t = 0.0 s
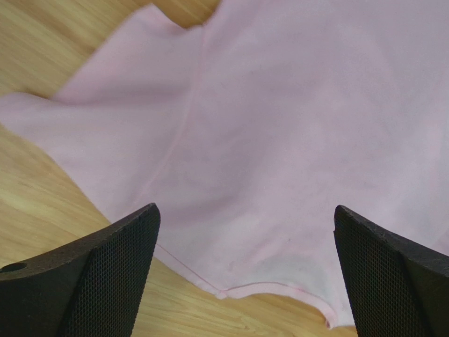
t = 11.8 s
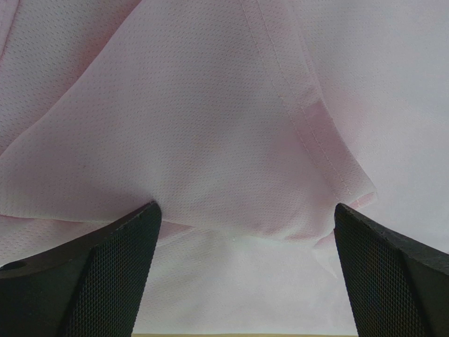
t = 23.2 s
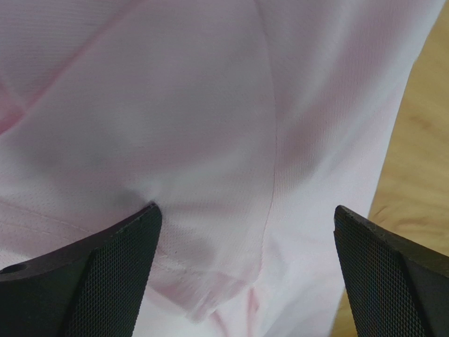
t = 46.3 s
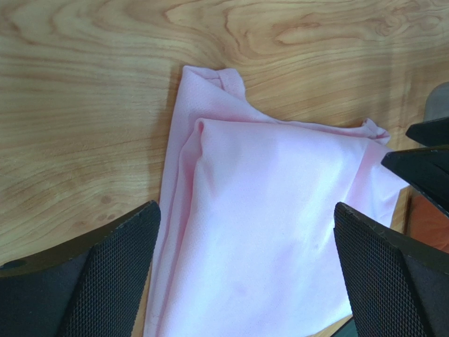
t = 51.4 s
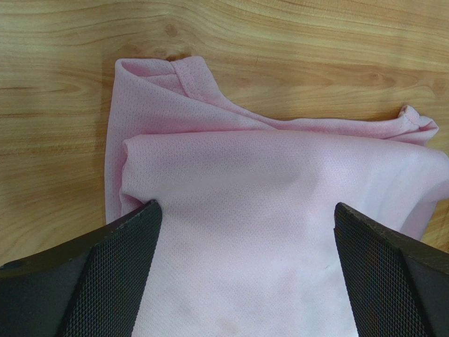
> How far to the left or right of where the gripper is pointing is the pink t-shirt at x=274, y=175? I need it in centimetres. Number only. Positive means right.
1.7
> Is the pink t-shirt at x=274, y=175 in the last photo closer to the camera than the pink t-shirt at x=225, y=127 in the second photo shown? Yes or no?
no
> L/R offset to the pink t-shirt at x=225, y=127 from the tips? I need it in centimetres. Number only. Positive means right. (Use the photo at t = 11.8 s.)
-0.9
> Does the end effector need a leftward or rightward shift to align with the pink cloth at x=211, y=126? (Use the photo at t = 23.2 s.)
left
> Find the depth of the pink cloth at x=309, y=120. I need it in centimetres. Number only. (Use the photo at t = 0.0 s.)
32.1
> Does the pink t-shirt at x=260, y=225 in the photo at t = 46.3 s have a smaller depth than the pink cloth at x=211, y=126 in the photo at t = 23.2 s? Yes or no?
no
